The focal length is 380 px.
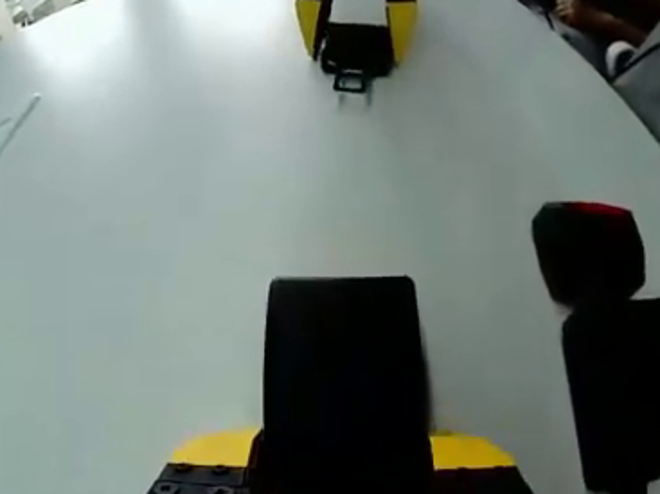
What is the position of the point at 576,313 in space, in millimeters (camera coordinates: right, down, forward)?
(106, 29, 138)

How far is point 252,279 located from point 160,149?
0.396ft

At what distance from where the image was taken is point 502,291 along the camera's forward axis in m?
0.163

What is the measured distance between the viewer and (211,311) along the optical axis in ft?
0.530

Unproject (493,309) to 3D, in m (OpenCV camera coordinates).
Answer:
(0.073, 0.028, 0.158)

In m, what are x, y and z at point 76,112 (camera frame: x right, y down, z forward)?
(-0.224, -0.119, 0.266)

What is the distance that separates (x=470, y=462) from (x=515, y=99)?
260 mm

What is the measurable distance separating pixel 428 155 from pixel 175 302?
0.523ft

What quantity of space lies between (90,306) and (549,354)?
21.9 cm

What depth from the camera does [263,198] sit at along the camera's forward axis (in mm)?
197

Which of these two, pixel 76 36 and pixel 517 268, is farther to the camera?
pixel 76 36

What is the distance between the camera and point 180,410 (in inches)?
5.37

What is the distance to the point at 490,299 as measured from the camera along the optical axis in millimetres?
161

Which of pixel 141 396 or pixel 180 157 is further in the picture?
pixel 180 157

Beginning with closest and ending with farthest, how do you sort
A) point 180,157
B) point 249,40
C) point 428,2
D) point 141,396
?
1. point 141,396
2. point 180,157
3. point 249,40
4. point 428,2

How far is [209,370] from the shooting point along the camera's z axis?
146 mm

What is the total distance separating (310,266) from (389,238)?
0.040 metres

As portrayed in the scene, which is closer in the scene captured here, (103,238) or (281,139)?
(103,238)

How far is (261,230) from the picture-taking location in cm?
18.6

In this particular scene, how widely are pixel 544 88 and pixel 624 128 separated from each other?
8.0cm

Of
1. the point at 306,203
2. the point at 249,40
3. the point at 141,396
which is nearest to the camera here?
the point at 141,396

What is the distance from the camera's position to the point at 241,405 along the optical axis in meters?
0.138

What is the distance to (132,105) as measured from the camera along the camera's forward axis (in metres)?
0.260
